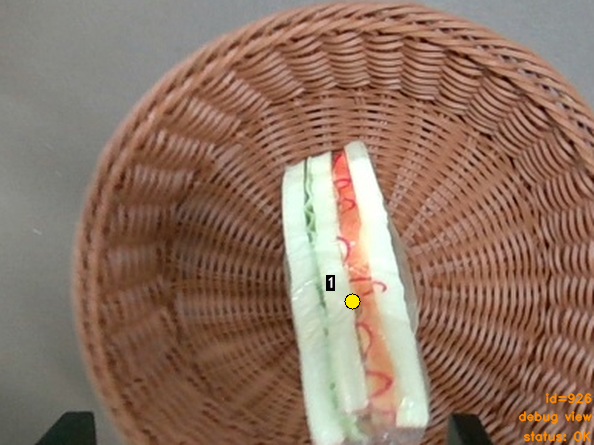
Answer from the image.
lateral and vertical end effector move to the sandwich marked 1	0.026 metres right, then 0.007 metres up.
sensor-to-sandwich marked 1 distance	0.257 metres.
